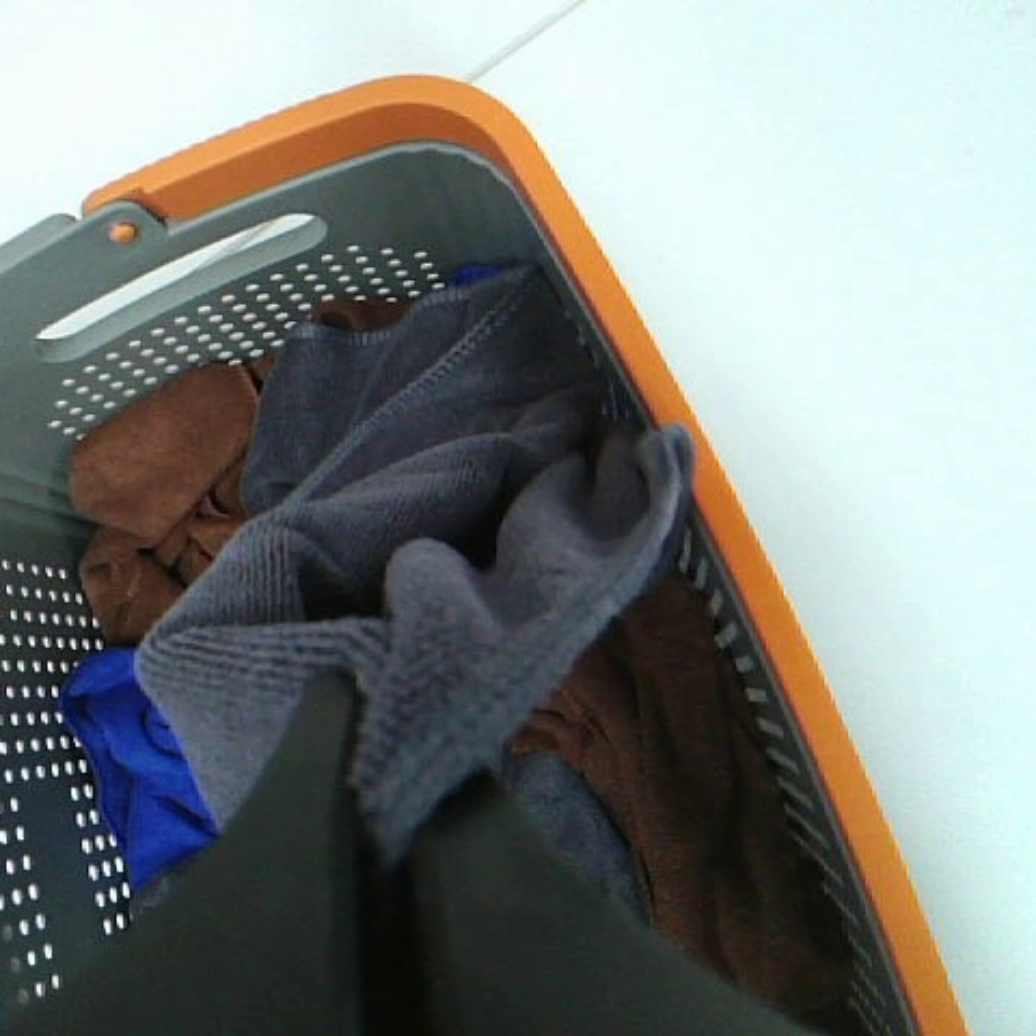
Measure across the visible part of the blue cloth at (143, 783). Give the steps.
True size ≈ 8.9 cm
Opposite edges: (90, 654), (176, 861)
Apparent size = √((176 - 90)² + (861 - 654)²) = 224 px
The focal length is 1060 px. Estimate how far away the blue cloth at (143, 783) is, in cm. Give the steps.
Distance = focal length · true size / apparent size = 1060 · 8.9 / 224 = 42.1 cm
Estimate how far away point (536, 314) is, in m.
0.37
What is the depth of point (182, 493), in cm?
44.3
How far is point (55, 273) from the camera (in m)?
0.34
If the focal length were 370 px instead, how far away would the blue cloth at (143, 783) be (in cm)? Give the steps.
Distance = focal length · true size / apparent size = 370 · 8.9 / 224 = 14.7 cm
